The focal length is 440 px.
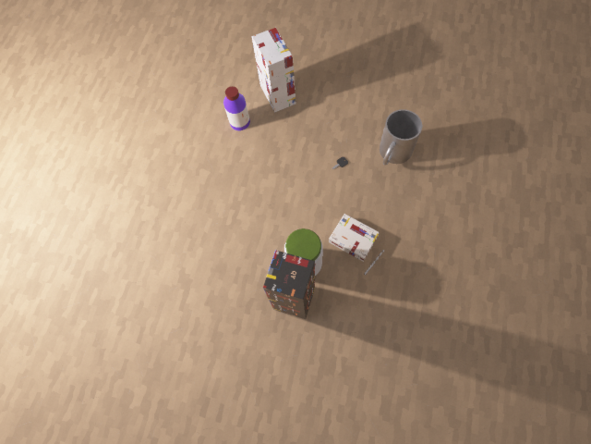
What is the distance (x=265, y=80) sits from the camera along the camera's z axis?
1.046 meters

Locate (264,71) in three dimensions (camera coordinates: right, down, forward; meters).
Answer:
(-0.071, -0.346, 1.010)

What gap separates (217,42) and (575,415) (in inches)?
46.97

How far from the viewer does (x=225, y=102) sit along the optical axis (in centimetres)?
101.1

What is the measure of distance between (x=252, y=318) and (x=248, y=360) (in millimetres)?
83

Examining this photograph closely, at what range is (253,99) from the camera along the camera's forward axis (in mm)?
1124

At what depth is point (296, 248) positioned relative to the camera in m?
0.843

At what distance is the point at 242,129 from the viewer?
42.73 inches

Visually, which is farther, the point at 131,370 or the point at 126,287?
the point at 126,287

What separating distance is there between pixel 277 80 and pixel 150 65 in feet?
1.316

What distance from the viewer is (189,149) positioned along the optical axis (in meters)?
1.077

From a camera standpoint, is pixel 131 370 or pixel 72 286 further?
pixel 72 286

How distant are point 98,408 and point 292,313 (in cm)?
42.5

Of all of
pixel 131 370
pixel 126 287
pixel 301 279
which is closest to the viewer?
pixel 301 279

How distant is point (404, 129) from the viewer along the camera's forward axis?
1.031 meters

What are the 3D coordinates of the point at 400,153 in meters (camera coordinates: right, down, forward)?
(0.237, -0.156, 0.991)

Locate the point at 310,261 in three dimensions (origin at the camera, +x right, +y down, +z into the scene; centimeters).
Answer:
(2.6, 6.7, 74.6)

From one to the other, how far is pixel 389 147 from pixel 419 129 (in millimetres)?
82

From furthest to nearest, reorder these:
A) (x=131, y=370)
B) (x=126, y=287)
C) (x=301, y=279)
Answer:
(x=126, y=287) > (x=131, y=370) > (x=301, y=279)

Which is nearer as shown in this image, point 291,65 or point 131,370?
point 131,370

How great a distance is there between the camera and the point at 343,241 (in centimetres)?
94.3

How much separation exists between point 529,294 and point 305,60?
0.782 m

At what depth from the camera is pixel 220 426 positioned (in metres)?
0.843
